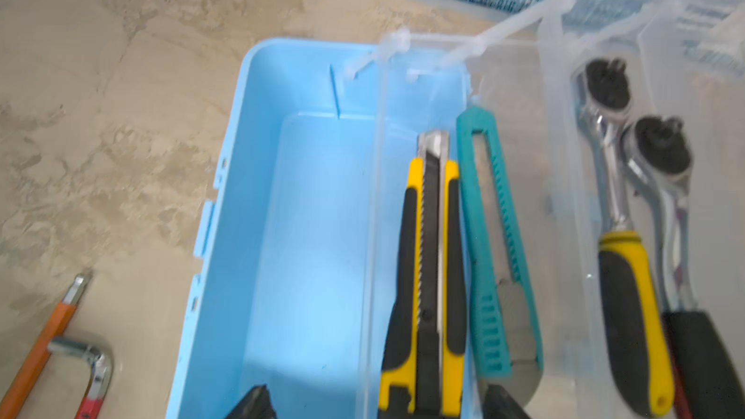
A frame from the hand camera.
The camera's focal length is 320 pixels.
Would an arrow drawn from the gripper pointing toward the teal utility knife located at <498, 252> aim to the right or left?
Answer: right
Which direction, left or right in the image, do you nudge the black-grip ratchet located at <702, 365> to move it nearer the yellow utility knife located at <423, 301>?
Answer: left
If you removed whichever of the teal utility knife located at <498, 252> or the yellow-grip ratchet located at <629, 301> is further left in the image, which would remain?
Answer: the yellow-grip ratchet
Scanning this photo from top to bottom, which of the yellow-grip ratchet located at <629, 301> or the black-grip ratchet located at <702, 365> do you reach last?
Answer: the black-grip ratchet
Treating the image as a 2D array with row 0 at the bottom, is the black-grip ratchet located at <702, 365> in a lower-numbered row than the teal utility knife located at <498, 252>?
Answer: yes
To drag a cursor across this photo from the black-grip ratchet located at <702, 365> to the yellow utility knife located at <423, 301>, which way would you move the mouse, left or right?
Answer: left
